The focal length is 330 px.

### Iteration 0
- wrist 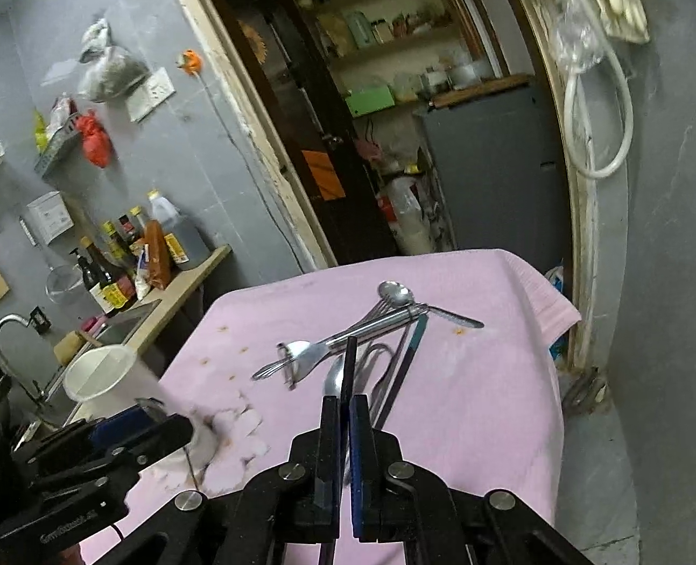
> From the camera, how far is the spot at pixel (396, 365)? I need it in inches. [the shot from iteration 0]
11.5 inches

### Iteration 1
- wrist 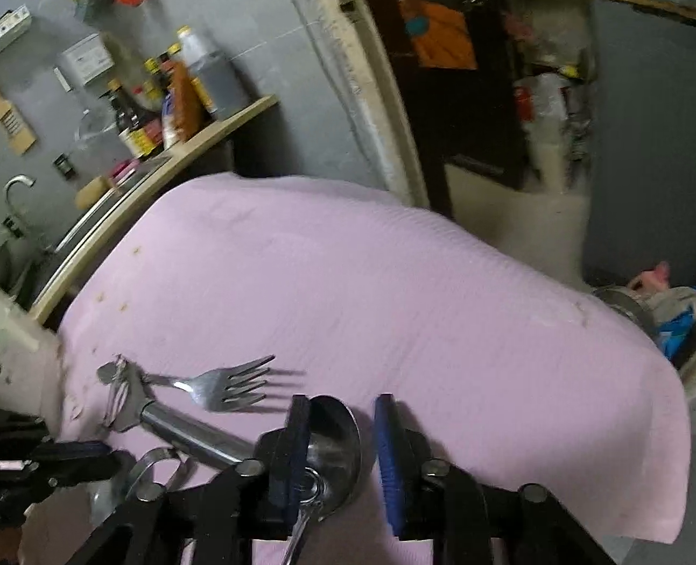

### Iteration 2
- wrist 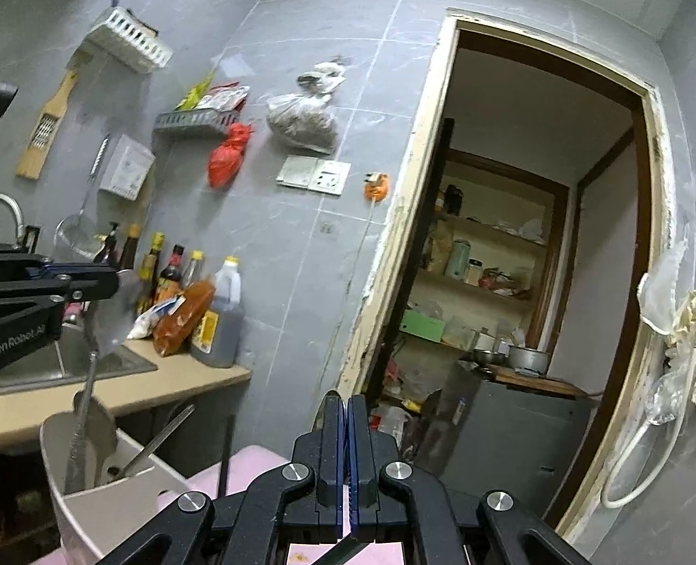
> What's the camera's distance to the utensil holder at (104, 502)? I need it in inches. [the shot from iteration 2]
4.3 inches

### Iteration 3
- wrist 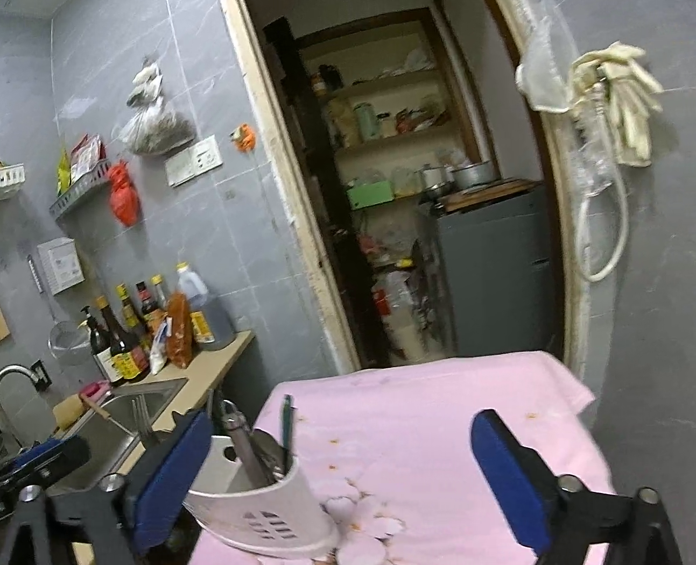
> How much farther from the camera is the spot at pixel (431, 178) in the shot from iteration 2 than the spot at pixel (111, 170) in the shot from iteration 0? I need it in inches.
31.4 inches
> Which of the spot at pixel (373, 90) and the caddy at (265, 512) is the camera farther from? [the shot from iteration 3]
the spot at pixel (373, 90)
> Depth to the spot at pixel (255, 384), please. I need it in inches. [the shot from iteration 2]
29.3 inches
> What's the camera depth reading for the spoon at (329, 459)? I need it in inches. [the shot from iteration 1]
3.9 inches
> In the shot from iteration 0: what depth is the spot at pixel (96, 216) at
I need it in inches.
35.9 inches
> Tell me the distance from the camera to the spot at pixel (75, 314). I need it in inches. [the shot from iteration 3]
30.5 inches
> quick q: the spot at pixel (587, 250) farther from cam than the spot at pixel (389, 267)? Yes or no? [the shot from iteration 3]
no
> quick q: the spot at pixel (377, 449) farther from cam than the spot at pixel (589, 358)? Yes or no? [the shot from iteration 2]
no
